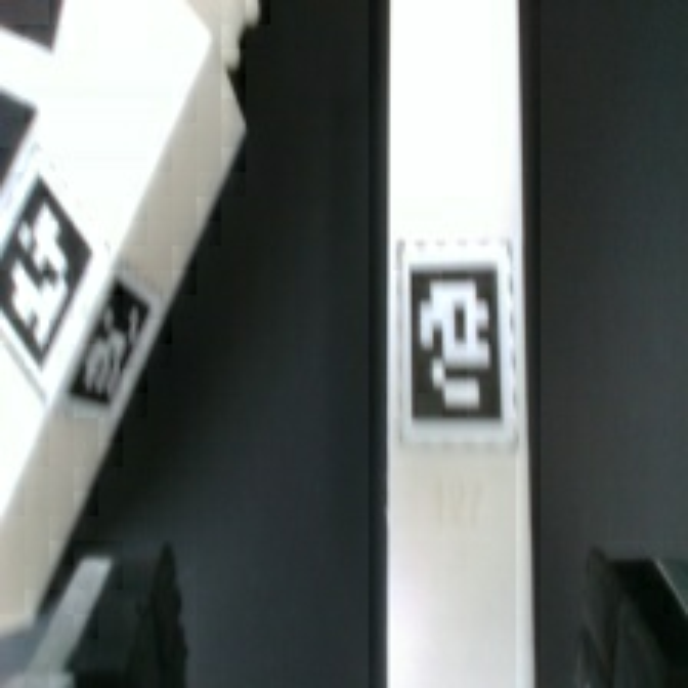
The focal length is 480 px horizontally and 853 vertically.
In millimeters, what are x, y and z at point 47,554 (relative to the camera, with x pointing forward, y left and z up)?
(136, 84, -34)

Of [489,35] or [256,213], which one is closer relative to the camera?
[489,35]

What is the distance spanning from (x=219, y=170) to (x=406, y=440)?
77mm

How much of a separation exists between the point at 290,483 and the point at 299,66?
73mm

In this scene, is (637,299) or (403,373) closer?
(403,373)

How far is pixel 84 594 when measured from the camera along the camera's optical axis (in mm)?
74

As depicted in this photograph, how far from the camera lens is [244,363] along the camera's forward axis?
0.475ft

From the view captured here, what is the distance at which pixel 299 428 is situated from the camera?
142 mm

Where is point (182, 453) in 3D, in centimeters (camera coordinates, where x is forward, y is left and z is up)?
(14.3, 4.9, -1.9)

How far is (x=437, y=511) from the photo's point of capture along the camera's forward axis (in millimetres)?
107

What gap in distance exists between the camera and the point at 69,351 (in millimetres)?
117

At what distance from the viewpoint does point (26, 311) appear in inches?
4.66

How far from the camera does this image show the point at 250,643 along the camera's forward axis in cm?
13.6

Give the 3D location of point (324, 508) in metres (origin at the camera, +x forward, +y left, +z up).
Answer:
(0.139, 0.007, -0.027)

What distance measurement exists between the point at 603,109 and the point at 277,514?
0.388 ft

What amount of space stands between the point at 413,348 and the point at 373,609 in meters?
0.048

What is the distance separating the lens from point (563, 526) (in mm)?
134

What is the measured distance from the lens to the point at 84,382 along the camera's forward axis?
0.125 m

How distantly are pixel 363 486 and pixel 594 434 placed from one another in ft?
0.214

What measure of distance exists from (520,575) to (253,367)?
80mm

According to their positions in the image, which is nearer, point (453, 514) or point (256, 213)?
point (453, 514)

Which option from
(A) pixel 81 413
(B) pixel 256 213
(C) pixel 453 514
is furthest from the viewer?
(B) pixel 256 213

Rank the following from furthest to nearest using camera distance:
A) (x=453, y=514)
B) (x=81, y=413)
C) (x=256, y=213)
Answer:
(x=256, y=213) → (x=81, y=413) → (x=453, y=514)
